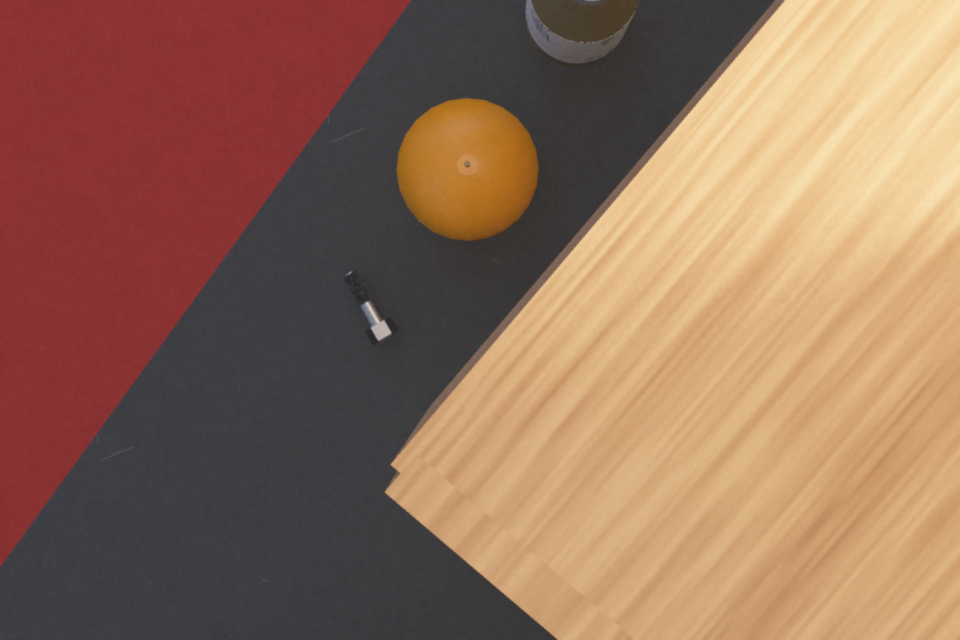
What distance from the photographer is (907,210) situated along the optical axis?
1.962ft

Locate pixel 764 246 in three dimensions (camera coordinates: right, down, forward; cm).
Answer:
(7.5, -1.9, 59.8)

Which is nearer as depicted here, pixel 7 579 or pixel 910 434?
pixel 910 434

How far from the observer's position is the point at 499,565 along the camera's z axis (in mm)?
597

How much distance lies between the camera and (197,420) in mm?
1088

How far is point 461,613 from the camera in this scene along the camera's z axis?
1087mm

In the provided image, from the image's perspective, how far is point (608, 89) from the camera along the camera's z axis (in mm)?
1089

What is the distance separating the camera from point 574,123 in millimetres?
1089

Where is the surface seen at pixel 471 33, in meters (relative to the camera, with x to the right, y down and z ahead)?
(-0.004, -0.138, 1.089)

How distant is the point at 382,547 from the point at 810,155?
530 millimetres

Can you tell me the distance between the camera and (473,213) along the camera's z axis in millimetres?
1034

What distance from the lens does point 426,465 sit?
0.60 m

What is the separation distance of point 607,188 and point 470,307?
0.09 meters

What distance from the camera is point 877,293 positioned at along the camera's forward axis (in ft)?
1.96

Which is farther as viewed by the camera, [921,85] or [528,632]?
[528,632]

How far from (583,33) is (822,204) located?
0.40m

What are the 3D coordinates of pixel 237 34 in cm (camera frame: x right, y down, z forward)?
(-20.9, -24.6, 195.4)

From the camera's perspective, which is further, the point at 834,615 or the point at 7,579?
the point at 7,579

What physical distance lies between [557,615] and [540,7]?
438mm

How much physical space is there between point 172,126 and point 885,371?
1417 millimetres
